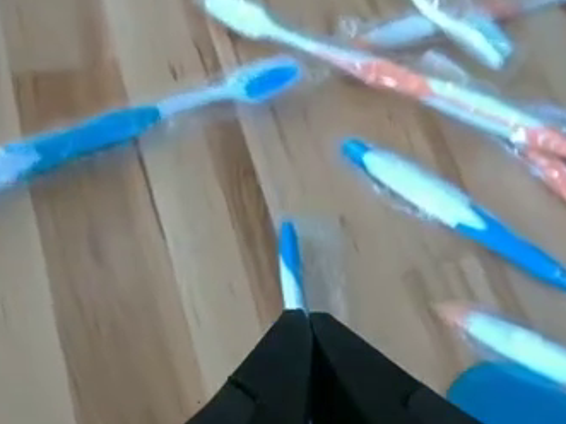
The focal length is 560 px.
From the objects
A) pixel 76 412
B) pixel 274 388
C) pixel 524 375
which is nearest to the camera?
pixel 274 388

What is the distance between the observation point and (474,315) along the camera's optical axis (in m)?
0.23

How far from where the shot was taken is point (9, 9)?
234mm

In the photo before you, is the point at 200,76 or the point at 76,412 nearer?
the point at 76,412

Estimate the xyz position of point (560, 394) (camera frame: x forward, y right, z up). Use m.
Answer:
(0.224, 0.112, -0.074)

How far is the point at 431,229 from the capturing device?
0.24 metres

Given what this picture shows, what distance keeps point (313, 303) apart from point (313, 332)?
123mm

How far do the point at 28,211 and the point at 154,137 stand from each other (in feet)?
0.19

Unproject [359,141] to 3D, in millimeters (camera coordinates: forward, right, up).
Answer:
(255, 34, 32)

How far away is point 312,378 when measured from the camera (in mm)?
82

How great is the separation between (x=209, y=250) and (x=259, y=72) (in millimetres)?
88

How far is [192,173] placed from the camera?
0.22m

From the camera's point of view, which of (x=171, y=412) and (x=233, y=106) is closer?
(x=171, y=412)

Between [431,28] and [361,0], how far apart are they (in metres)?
0.04

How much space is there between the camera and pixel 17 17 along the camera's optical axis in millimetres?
233

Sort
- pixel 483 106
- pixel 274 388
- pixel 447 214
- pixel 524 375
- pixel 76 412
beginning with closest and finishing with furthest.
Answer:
pixel 274 388
pixel 76 412
pixel 524 375
pixel 447 214
pixel 483 106

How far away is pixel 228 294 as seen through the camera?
0.675ft

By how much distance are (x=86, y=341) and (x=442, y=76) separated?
0.21m

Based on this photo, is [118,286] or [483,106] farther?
[483,106]

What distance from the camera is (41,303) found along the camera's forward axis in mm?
185

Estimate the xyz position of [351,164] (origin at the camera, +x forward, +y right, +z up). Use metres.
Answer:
(0.248, 0.030, 0.020)

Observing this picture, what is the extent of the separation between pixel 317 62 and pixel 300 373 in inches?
8.37

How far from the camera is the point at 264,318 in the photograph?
206mm
